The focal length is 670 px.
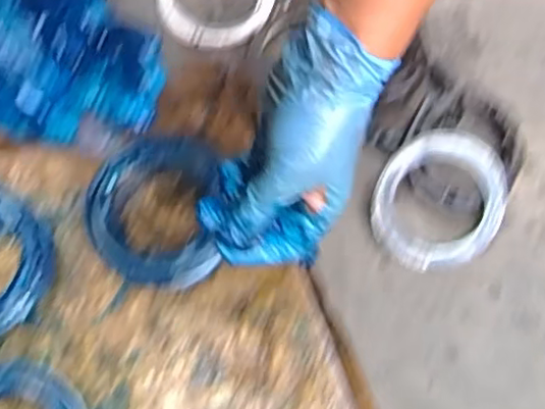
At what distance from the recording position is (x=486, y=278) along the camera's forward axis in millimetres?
641

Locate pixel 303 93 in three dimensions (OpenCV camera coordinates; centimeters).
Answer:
(1.7, -6.1, 36.5)

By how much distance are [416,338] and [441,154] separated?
0.173 metres

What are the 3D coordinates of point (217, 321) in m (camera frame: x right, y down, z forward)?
(-0.051, 0.110, 0.630)

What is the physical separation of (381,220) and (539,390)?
8.40 inches

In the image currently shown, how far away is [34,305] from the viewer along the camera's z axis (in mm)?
617

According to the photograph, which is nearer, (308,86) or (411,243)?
(308,86)

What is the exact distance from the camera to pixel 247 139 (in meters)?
0.667

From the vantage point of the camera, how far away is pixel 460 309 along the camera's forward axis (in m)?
0.630

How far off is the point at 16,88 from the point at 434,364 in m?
0.465

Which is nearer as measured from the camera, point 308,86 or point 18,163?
point 308,86

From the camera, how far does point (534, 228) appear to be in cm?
65.4

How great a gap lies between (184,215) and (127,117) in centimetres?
36.3

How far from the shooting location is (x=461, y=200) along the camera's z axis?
0.631 m

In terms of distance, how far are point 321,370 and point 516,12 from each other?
1.441ft

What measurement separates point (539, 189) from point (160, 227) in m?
0.381

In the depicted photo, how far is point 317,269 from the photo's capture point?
0.627 metres

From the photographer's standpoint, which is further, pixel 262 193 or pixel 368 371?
pixel 368 371

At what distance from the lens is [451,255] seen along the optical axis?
0.634 meters

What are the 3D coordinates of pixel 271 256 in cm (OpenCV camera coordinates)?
(0.0, 3.3, 42.8)

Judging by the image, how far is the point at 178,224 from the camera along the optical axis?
0.656 meters
